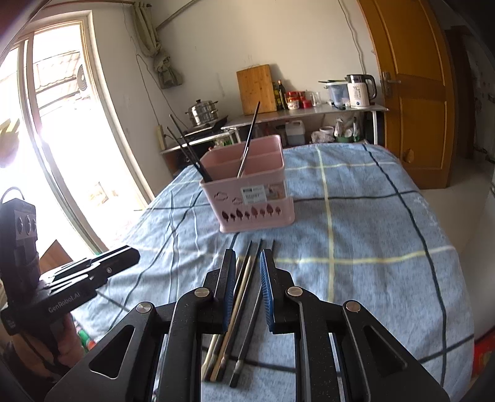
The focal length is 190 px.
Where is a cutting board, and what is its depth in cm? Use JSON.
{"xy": [255, 80], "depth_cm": 137.2}
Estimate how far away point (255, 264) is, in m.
0.284
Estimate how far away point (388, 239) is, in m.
0.233
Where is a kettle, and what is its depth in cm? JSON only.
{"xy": [359, 96], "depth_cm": 89.8}
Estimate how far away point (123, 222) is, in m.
2.159
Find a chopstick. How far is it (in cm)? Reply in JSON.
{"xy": [243, 159], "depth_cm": 32.0}
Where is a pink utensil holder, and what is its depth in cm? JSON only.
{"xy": [253, 201], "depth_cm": 32.4}
